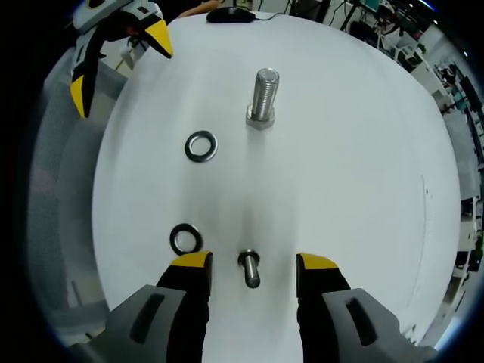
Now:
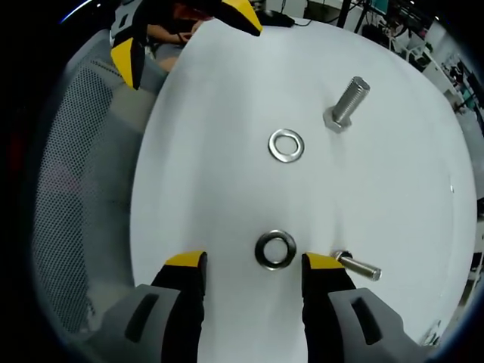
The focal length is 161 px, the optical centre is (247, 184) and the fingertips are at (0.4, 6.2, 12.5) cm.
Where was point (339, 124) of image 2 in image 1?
[258, 121]
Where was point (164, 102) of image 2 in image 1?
[120, 107]
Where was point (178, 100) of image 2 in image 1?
[129, 106]
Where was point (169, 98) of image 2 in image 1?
[124, 104]
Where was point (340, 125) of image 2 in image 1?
[260, 121]
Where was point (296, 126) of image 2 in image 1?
[214, 127]
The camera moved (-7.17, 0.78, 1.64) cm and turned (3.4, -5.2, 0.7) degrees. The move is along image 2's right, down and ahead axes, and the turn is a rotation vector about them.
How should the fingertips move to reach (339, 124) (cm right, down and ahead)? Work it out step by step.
In image 1: (258, 121)
Lens distortion: too large to triangulate
Depth: about 14.0 cm
Right of the camera: about 9.7 cm
Down from the camera: about -6.3 cm
Offset = (right, down, depth) - fingertips = (9.7, -6.3, 14.0) - (0.4, 6.2, 12.5) = (9.3, -12.5, 1.5) cm
Would the fingertips close on that exact spot? no
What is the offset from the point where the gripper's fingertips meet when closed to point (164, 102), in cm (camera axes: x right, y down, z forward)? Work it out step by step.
In image 1: (120, 107)
Lens distortion: too large to triangulate
Depth: about 17.7 cm
Right of the camera: about -11.4 cm
Down from the camera: about -11.2 cm
Offset = (right, down, depth) - fingertips = (-11.4, -11.2, 17.7) - (0.4, 6.2, 12.5) = (-11.8, -17.4, 5.2) cm
Would the fingertips close on that exact spot? no
